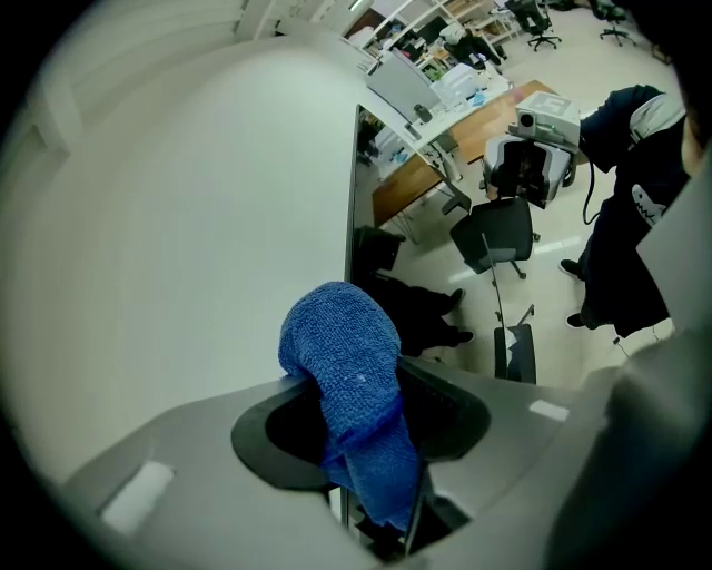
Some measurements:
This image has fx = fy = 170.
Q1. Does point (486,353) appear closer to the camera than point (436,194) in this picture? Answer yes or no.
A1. yes

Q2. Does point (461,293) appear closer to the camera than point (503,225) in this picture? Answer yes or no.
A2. no

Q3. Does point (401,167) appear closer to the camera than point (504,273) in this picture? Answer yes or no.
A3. no

